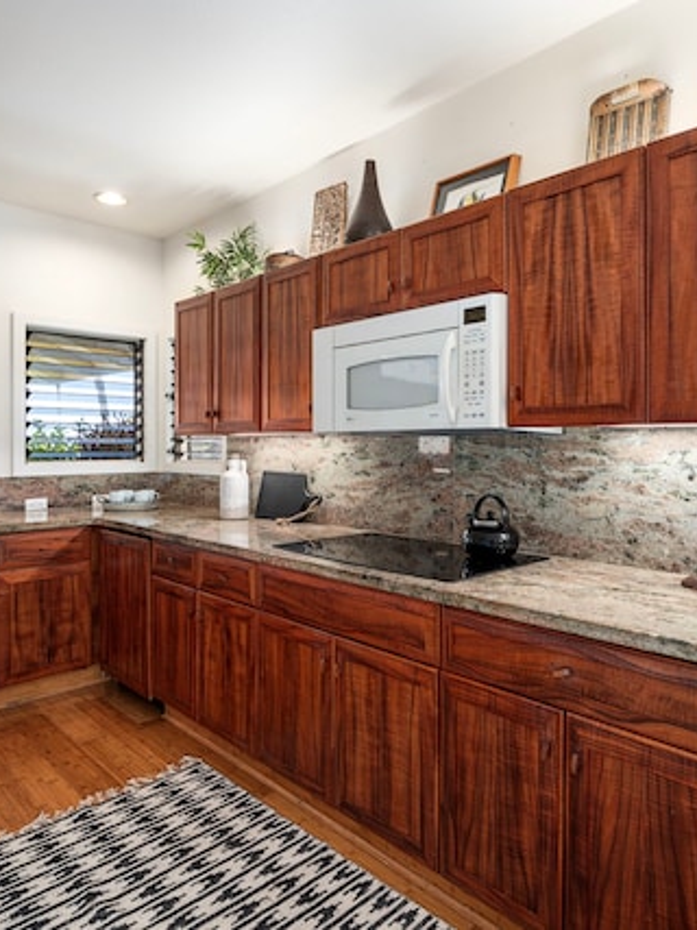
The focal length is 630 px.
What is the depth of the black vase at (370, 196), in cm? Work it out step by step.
Endpoints: (365, 159), (384, 233)
True size: about 31.8 cm
Size in the image = sqrt((384 - 365)^2 + (233 - 159)^2) = 76 px
Depth = focal length * true size / size in the image = 630 * 31.8 / 76 = 263.6 cm
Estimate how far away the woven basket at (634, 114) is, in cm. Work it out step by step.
Endpoints: (587, 131), (670, 103)
True size: about 28.1 cm
Size in the image = sqrt((670 - 587)^2 + (131 - 103)^2) = 88 px
Depth = focal length * true size / size in the image = 630 * 28.1 / 88 = 201.2 cm
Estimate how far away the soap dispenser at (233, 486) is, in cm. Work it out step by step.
Endpoints: (235, 453), (234, 520)
True size: about 35.2 cm
Size in the image = sqrt((235 - 234)^2 + (520 - 453)^2) = 67 px
Depth = focal length * true size / size in the image = 630 * 35.2 / 67 = 331.0 cm
